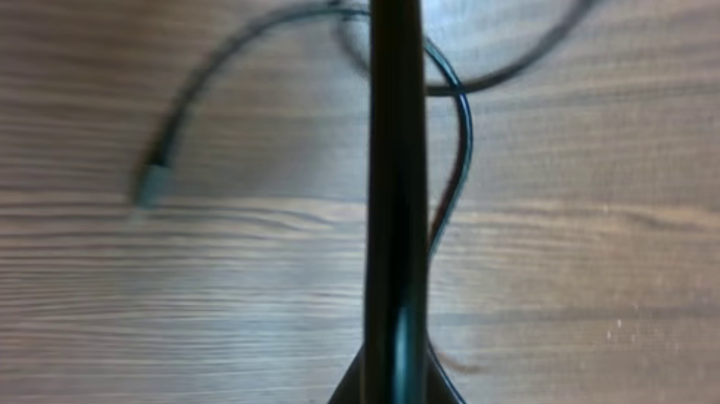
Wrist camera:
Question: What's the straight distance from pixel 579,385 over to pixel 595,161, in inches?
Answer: ~6.5 in

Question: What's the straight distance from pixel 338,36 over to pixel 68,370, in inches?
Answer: ~8.8 in

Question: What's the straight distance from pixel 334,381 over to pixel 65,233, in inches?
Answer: ~6.4 in

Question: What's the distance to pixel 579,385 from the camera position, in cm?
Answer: I'd say 32.0 cm.

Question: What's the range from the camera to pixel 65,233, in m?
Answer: That's 0.235 m.

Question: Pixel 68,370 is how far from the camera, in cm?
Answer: Somewhere near 26.5 cm.

